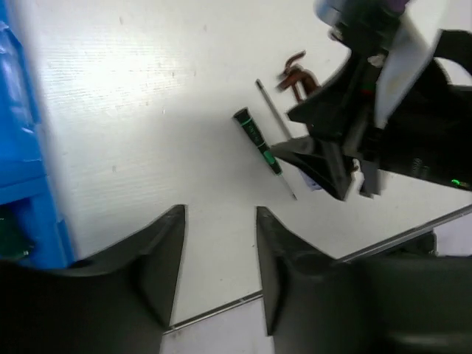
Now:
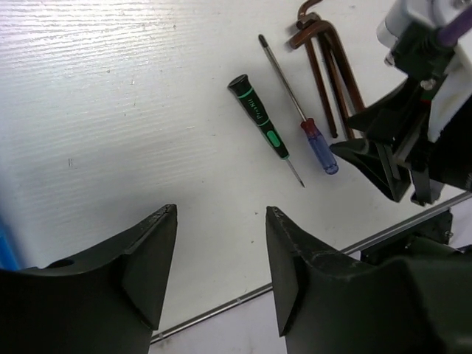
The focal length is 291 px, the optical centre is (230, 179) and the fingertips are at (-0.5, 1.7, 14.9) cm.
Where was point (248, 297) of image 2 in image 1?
[251, 298]
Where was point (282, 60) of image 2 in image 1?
[275, 99]
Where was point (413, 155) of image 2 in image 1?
[364, 144]
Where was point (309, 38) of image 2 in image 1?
[295, 82]
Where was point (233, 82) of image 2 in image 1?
[237, 114]
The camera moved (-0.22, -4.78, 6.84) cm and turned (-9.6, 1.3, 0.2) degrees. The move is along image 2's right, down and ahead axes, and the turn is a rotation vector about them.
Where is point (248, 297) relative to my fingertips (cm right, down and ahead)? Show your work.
Same point in image 1: (251, 298)
Lens distortion: small
With the camera's turn undone = (251, 298) rotated by (9.6, -1.3, -0.2) degrees = (244, 244)
Parallax in y = 244 - 297 = -53 px
Pixels from centre = 244 - 179 = 65 px
Depth = (focal length * move down - pixels from centre * move ahead) / parallax = (291 * (-4.78) - 65 * 6.84) / (-53) = (-1390.98 - 444.6) / (-53) = -1835.58 / (-53) = 34.6 cm
Right of the camera = (x - centre x) * depth / focal length = (248 - 230) * 34.6 / 291 = 2.1 cm
Down from the camera = (y - centre y) * depth / focal length = (297 - 179) * 34.6 / 291 = 14.0 cm
From the fingertips = (right, down, depth) - fingertips = (2.1, 14.0, 34.6) - (-0.5, 1.7, 14.9) = (2.6, 12.3, 19.7) cm
Would closing now pinch that exact spot? no
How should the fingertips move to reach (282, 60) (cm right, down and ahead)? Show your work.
Same point in image 1: (275, 99)
Lens distortion: small
With the camera's turn undone = (275, 99) rotated by (9.6, -1.3, -0.2) degrees = (271, 44)
Parallax in y = 44 - 60 = -16 px
Pixels from centre = 44 - 179 = -135 px
Depth = (focal length * move down - pixels from centre * move ahead) / parallax = (291 * (-4.78) - (-135) * 6.84) / (-16) = (-1390.98 - (-923.4)) / (-16) = -467.58 / (-16) = 29.2 cm
Right of the camera = (x - centre x) * depth / focal length = (282 - 230) * 29.2 / 291 = 5.2 cm
Down from the camera = (y - centre y) * depth / focal length = (60 - 179) * 29.2 / 291 = -11.9 cm
From the fingertips = (right, down, depth) - fingertips = (5.2, -11.9, 29.2) - (-0.5, 1.7, 14.9) = (5.7, -13.6, 14.3) cm
Would closing now pinch that exact spot? no
